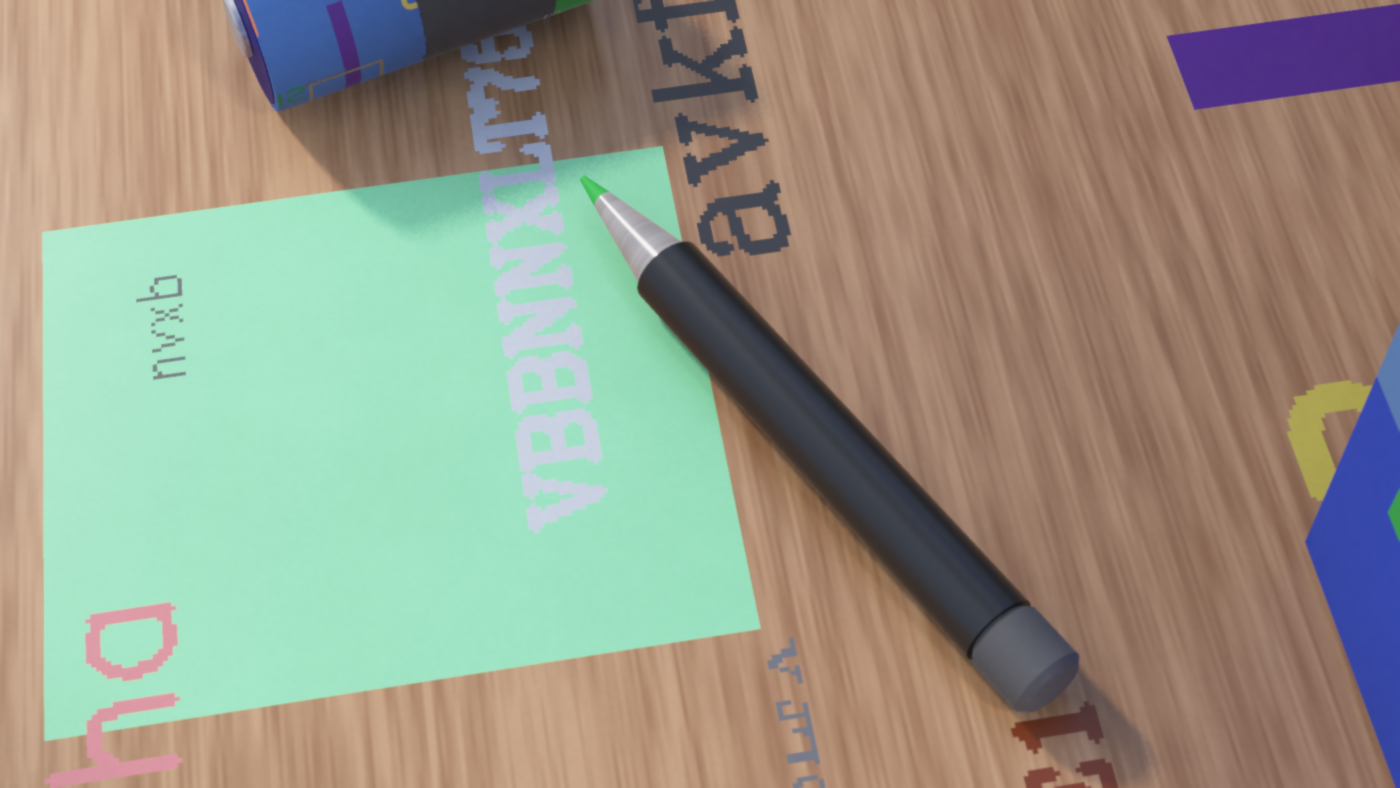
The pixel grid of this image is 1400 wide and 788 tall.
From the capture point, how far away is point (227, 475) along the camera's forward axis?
284 millimetres

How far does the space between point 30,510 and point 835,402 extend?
103mm

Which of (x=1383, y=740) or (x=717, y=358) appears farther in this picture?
(x=717, y=358)

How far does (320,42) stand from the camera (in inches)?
11.85

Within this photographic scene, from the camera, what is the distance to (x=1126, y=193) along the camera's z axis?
12.07 inches

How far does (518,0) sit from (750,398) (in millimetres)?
71

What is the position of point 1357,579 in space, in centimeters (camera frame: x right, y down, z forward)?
(7.7, 2.2, 25.9)

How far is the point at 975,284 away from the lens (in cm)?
29.9

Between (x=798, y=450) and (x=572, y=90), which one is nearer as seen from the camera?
(x=798, y=450)

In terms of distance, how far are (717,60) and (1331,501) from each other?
111mm

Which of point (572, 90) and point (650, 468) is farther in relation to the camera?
point (572, 90)

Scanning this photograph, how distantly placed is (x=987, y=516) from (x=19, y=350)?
13.0 centimetres

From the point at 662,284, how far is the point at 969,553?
2.18 inches

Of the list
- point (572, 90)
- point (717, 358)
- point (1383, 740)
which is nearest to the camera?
point (1383, 740)

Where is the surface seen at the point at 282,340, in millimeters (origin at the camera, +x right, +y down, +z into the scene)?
(-56, -7, 295)

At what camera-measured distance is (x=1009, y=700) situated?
0.259 meters

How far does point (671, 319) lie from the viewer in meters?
0.288

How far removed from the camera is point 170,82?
0.321 meters

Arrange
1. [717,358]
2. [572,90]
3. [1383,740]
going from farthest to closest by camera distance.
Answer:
1. [572,90]
2. [717,358]
3. [1383,740]

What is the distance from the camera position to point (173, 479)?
0.284m

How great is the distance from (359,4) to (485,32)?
21 mm

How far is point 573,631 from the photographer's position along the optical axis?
10.66 inches

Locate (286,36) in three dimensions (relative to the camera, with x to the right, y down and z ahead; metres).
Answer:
(-0.056, -0.048, 0.299)
